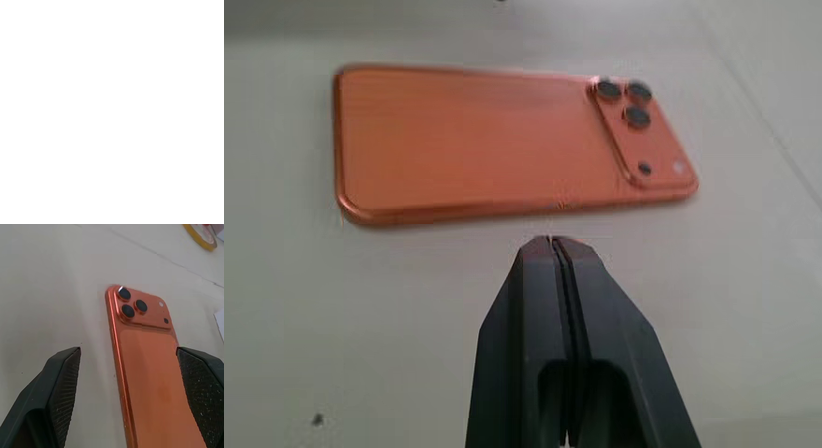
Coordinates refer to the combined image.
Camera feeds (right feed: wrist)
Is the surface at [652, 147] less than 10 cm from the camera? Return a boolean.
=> False
